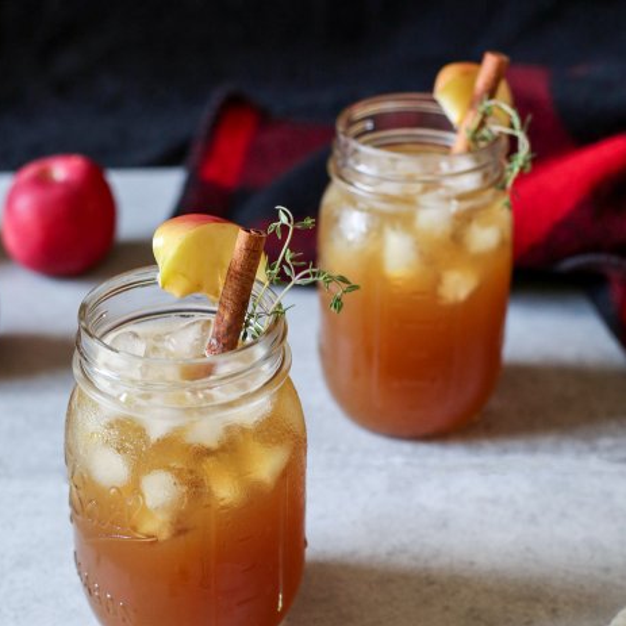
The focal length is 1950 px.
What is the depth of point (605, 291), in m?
0.921
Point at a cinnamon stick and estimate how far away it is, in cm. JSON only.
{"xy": [235, 292], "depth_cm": 63.5}
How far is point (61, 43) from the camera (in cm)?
126.3
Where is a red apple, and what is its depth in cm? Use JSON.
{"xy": [58, 215], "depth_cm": 95.5}
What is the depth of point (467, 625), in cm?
72.8
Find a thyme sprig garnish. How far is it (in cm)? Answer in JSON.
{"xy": [291, 277], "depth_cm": 68.9}
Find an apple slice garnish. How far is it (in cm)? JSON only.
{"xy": [195, 254], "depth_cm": 64.4}
